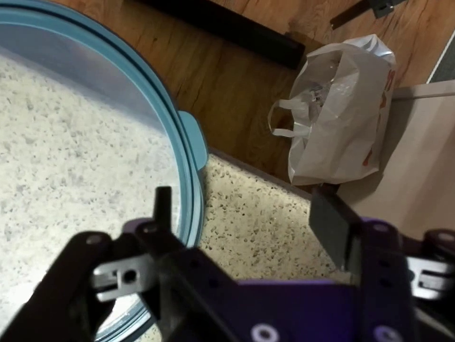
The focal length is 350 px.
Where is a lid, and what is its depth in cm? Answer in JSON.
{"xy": [34, 134], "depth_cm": 27.2}
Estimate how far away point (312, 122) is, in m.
1.004
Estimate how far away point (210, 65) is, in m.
1.106
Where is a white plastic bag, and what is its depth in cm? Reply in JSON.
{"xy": [340, 101], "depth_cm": 84.1}
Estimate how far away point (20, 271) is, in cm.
28.4
